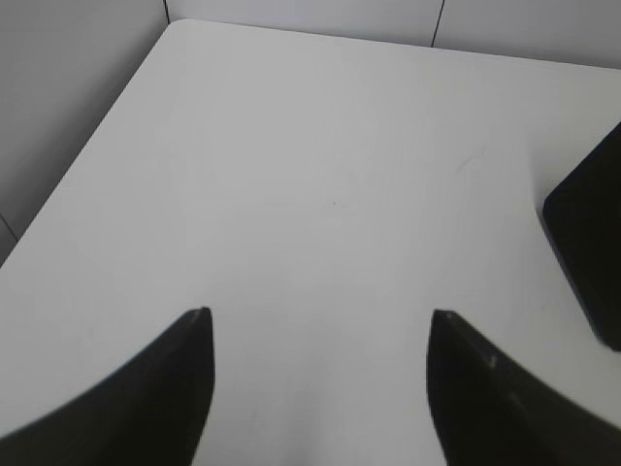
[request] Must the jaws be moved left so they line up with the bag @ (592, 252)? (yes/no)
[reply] no
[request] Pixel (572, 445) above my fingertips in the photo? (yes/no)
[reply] no
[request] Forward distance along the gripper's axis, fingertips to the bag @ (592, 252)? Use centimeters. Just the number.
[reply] 23.2
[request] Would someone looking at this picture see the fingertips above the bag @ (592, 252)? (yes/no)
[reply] no
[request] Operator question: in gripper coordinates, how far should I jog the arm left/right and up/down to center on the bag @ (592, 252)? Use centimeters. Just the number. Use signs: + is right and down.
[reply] 20.8, 7.8
